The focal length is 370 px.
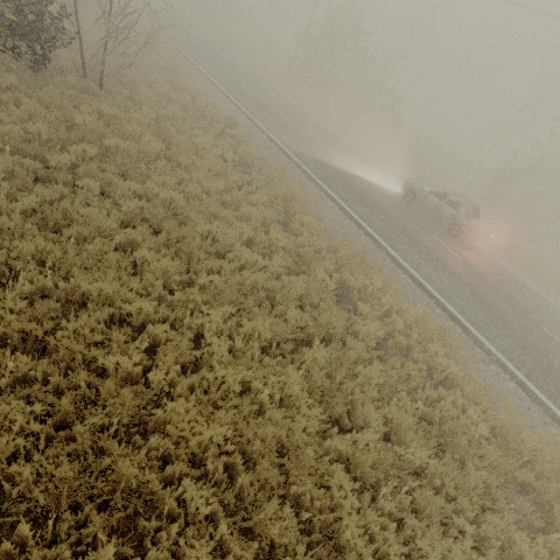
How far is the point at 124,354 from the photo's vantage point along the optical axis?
524 cm

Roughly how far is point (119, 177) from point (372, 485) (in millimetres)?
8403

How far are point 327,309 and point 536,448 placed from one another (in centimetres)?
463

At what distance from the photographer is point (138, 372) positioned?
5.07 m

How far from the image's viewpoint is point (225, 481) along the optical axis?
434 centimetres

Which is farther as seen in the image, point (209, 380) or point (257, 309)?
point (257, 309)

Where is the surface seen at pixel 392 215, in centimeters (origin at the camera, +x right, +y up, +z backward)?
(445, 255, -1481)

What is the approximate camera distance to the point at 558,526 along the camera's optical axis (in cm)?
571

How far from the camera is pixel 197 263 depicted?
7.69 meters

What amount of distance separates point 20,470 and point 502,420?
7.65 meters

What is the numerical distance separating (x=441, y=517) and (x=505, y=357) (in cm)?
561

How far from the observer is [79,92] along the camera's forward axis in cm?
1214

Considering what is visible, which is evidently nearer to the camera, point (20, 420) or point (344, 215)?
point (20, 420)

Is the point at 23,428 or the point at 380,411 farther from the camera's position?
the point at 380,411

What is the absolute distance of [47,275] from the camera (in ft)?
20.1

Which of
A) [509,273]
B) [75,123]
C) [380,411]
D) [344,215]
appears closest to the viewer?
[380,411]

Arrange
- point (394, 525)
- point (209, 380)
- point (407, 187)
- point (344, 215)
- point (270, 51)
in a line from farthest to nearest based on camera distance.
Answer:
point (270, 51) → point (407, 187) → point (344, 215) → point (209, 380) → point (394, 525)

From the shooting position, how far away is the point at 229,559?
381cm

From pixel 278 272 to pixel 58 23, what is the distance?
34.8 feet
